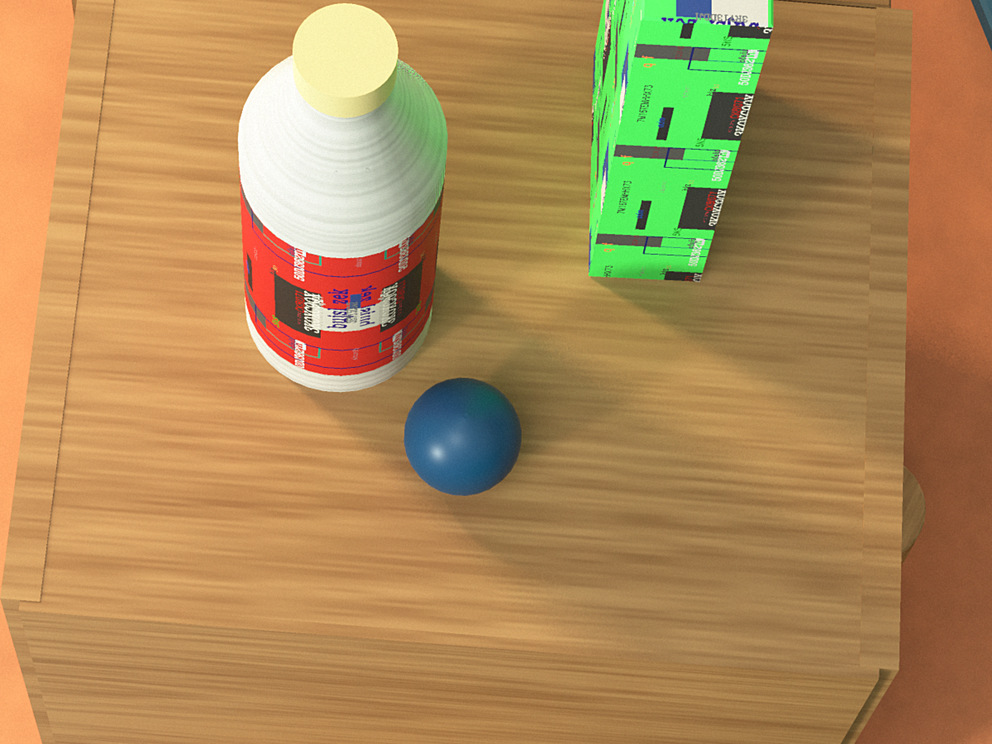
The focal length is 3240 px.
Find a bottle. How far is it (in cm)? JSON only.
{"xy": [341, 204], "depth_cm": 95.6}
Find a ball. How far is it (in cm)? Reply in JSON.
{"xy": [462, 436], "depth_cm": 104.2}
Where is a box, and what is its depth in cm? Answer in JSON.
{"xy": [668, 128], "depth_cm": 99.7}
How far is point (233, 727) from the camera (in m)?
1.167
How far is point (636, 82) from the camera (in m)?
0.968
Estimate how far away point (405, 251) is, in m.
0.994
